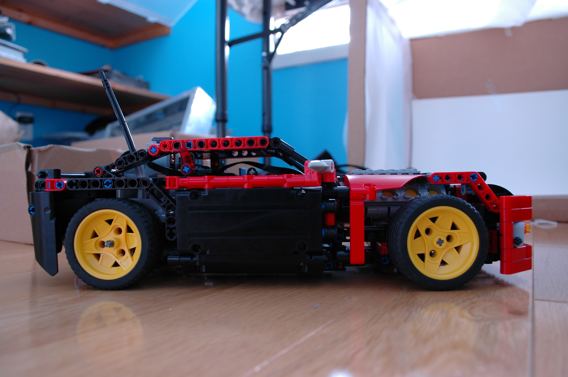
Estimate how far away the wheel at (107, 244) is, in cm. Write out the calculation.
Edge pixels: (64, 243), (161, 243)
Actual size ≈ 6.2 cm
Size in the image = 161 - 64 = 97 px
Focal length ≈ 430 px
Distance from the camera = focal length * actual size / size in the image = 430 * 6.2 / 97 = 27.5 cm
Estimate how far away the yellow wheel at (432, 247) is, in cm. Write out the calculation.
Edge pixels: (387, 241), (488, 241)
Actual size ≈ 6.2 cm
Size in the image = 488 - 387 = 101 px
Distance from the camera = focal length * actual size / size in the image = 430 * 6.2 / 101 = 26.4 cm
